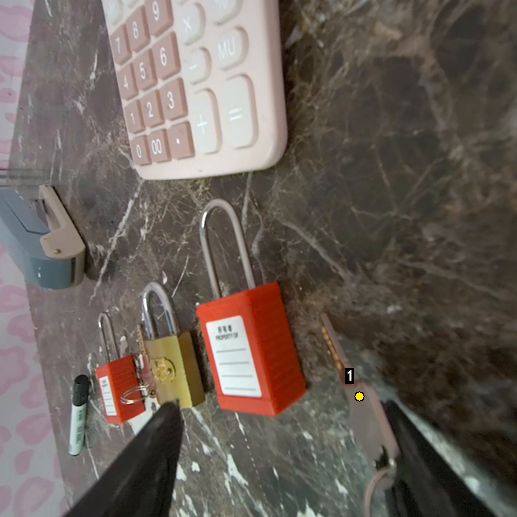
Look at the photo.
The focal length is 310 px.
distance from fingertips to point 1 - 1.1 inches.
